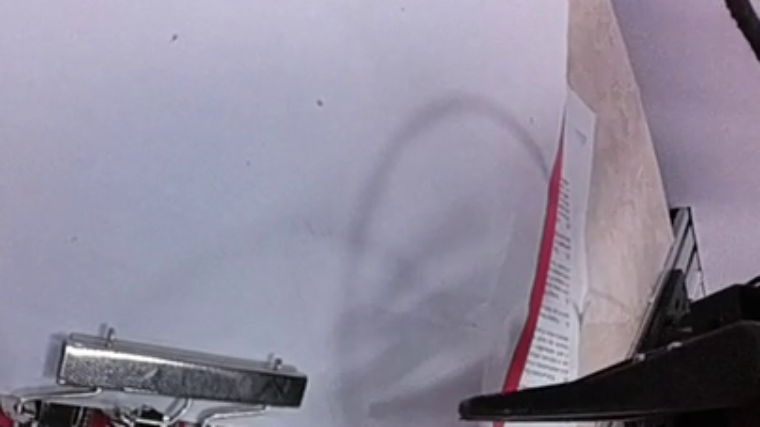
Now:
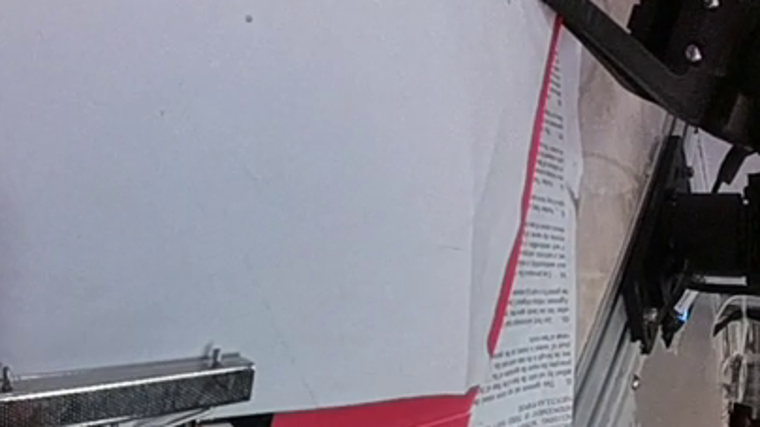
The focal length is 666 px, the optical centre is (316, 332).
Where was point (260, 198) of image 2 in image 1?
[315, 247]
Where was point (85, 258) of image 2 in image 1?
[179, 264]
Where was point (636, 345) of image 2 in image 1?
out of view
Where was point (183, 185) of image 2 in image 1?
[259, 224]
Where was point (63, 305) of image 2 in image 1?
[157, 296]
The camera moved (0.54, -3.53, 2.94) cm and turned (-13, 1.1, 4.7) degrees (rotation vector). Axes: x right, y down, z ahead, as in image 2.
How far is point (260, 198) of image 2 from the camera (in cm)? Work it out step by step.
In image 1: (315, 247)
Lens distortion: small
With the camera's turn undone = (315, 247) rotated by (13, -1.1, -4.7) degrees = (288, 87)
Parallax in y = 87 - 198 = -111 px
Pixels from centre = 87 - 332 = -245 px
Depth = (focal length * move down - pixels from centre * move ahead) / parallax = (666 * (-3.53) - (-245) * 2.94) / (-111) = (-2350.98 - (-720.3)) / (-111) = -1630.68 / (-111) = 14.7 cm
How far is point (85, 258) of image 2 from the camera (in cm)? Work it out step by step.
In image 1: (179, 264)
Lens distortion: too large to triangulate
Depth by eye ~ 12.4 cm
